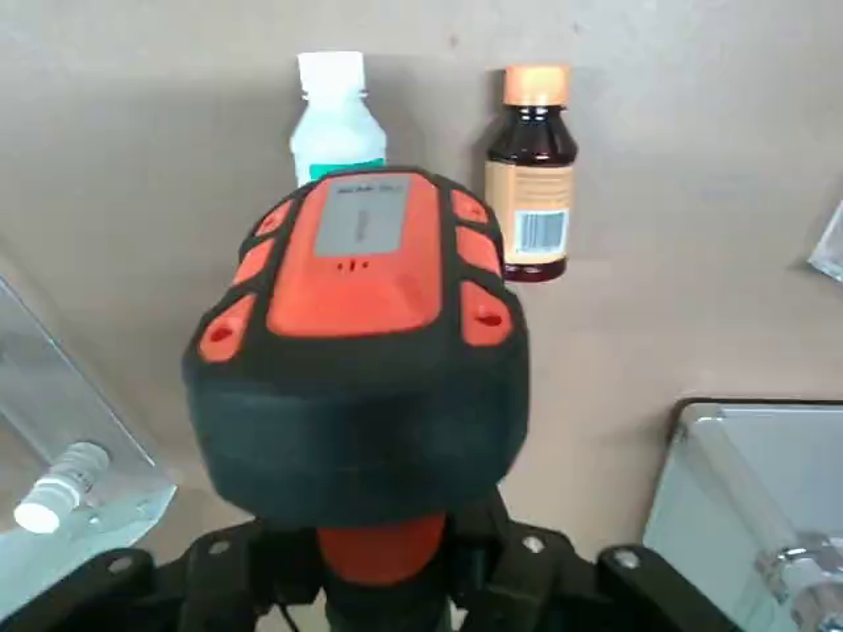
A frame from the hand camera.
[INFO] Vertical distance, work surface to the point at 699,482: 0.049 m
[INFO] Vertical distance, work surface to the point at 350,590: 0.207 m
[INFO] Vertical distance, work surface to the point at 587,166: 0.000 m
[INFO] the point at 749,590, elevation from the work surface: 0.111 m
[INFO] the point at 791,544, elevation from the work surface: 0.113 m
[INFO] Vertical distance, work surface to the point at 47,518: 0.057 m
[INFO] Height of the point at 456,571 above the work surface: 0.202 m
